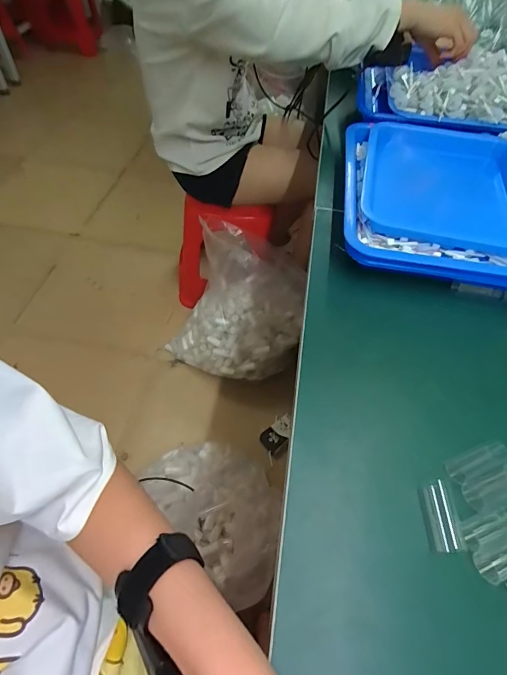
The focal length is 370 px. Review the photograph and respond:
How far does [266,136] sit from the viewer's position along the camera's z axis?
1.068 meters

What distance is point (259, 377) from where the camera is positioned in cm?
113.5

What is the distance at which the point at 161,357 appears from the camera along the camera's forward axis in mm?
1239

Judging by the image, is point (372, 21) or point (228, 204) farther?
point (228, 204)

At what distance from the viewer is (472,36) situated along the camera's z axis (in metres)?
0.615

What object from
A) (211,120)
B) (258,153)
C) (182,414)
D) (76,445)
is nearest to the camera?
(76,445)

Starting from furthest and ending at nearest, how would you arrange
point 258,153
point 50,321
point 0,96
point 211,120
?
1. point 0,96
2. point 50,321
3. point 258,153
4. point 211,120

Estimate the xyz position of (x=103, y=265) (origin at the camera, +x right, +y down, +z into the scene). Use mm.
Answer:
(-611, -295, 1492)

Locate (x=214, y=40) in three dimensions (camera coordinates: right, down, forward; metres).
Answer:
(-0.072, -0.547, 0.673)

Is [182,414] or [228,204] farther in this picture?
[182,414]

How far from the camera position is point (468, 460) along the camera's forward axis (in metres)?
0.308

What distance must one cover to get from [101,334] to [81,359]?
0.374 ft

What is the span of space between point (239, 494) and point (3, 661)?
59.1 cm

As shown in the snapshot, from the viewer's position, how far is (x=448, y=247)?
0.448 meters

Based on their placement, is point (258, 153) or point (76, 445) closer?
point (76, 445)

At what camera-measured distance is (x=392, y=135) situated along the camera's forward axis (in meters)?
0.591

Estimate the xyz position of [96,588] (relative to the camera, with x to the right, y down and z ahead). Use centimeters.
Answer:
(-15.6, 25.0, 36.3)

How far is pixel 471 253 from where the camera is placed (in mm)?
447

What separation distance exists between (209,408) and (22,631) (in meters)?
0.857

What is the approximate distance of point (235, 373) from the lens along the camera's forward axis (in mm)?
1126

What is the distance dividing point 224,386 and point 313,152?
70.8 cm

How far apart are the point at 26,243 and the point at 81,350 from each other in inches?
25.79

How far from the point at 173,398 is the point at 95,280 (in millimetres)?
632
